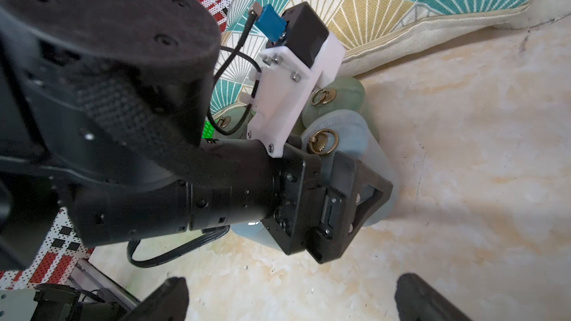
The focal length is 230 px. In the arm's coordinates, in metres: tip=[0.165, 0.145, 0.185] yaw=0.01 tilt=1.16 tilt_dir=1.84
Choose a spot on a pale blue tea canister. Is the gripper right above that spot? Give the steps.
Pale blue tea canister: at (348, 131)
Going straight down, the gripper lands at: (381, 320)
Offset right in the picture: about 0.027 m (as if seen from straight overhead; perspective puts the point's pixel left of the landing spot)
Offset up in the picture: about 0.115 m
Picture right, in the arm's axes = (cos(yaw), sin(yaw)) = (cos(0.01), sin(0.01)) = (1.000, 0.010)
Picture up, in the arm's axes = (-sin(yaw), cos(yaw)) = (-0.010, 1.000)
Move = offset right * picture right + offset up * picture up = 0.027 * (1.000, 0.010) + 0.115 * (-0.010, 1.000) = (0.026, 0.115) m
Goal = tip + move = (0.165, 0.145) + (0.026, 0.115) = (0.191, 0.260) m
Distance to move = sqrt(0.026^2 + 0.115^2) = 0.118 m
Lined up (within 0.02 m)? 0.118 >= 0.02, so no
